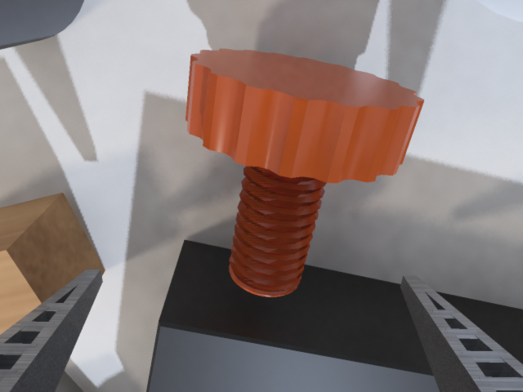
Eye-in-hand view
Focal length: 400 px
How far is the bolt displaced vertically from the end effector's aim, in the end effector frame? Roughly is fine. Spell it out.

up: forty-nine millimetres

I need the distance from the fingertips to the cube located at (x=39, y=254). Roughly is fine. Spell it out.

fifty-seven millimetres

Operator question: how far should I jog the arm left/right and up/down to center on pixel (x=473, y=41)? Roughly is fine. Spell it out.

right: fifty-seven millimetres and up: sixty millimetres

Would you say pixel (x=228, y=6) is less than 100 millimetres from the gripper's fingertips? True or false?

true

Question for the scene: gripper goes 9.2 millimetres ahead in its facing direction — is pixel (x=362, y=33) still beyond it? True or false?

true

Given the gripper's current pointing direction, how far ahead of the fingertips is pixel (x=473, y=41)? Roughly is fine. Spell it out.

twenty millimetres

Move the end effector until it points at pixel (x=362, y=33) — how far in each direction, sideways and vertical? Roughly is fine. Spell it out.

right: twenty-eight millimetres and up: sixty-two millimetres

